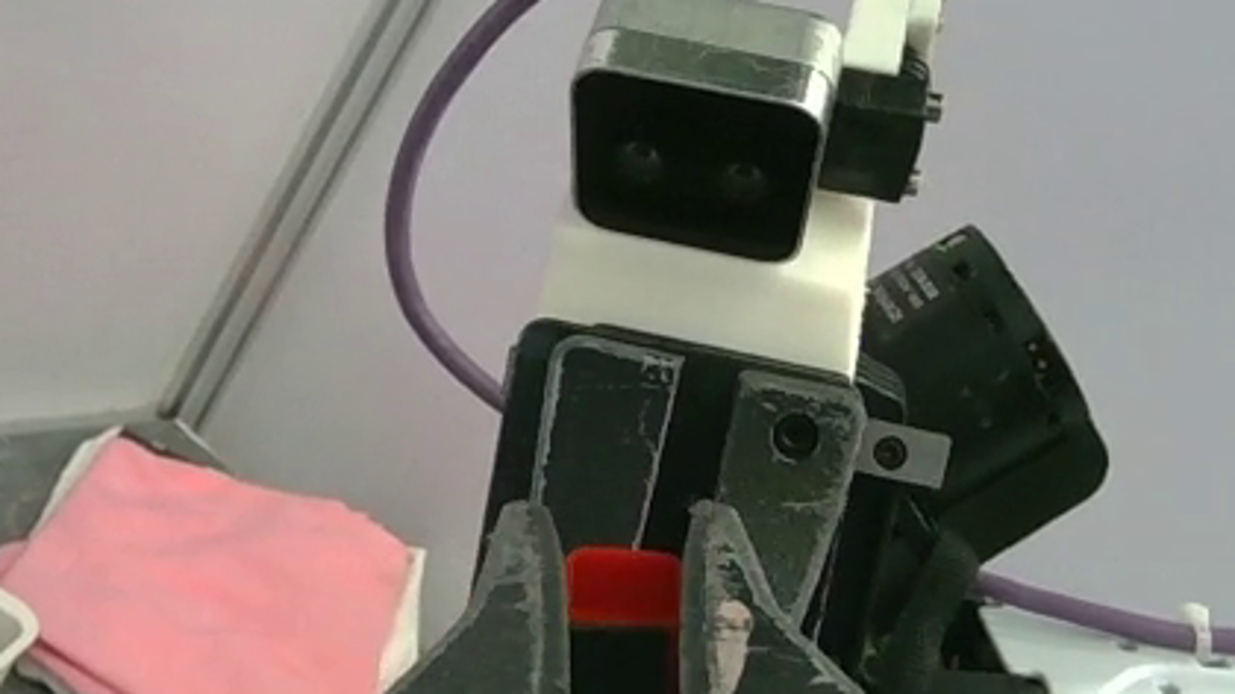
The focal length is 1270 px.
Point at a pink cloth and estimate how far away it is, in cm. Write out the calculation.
Location: (213, 586)
Edges: (1, 548), (381, 664)
Apparent size = sqrt((381 - 1)**2 + (664 - 548)**2) = 397 px
Real size ~ 20.4 cm
Depth = focal length * real size / apparent size = 1270 * 20.4 / 397 = 65.3 cm
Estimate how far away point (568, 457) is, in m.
0.207
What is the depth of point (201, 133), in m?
0.815
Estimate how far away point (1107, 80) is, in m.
0.703
